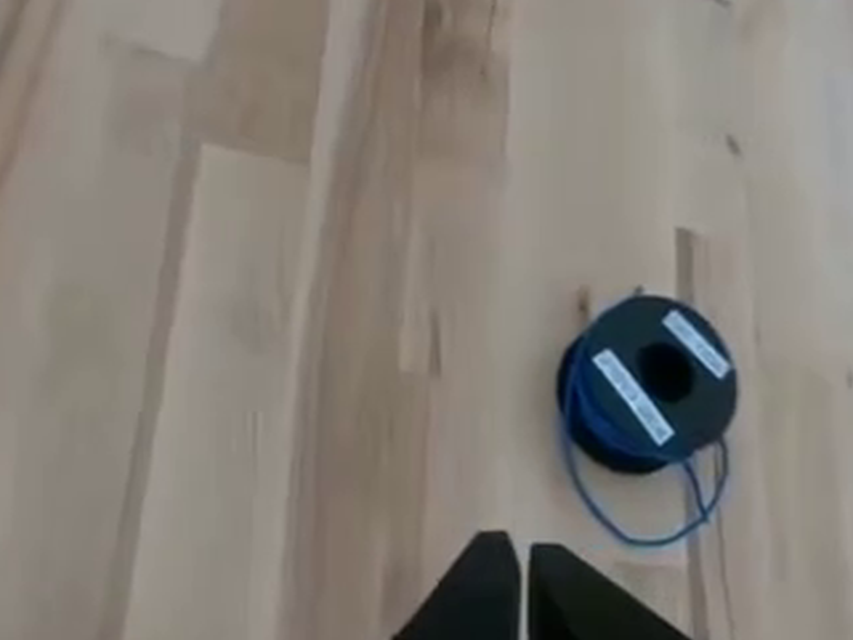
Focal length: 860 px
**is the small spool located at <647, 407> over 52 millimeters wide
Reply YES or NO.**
YES

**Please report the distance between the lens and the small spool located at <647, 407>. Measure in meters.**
0.336 meters

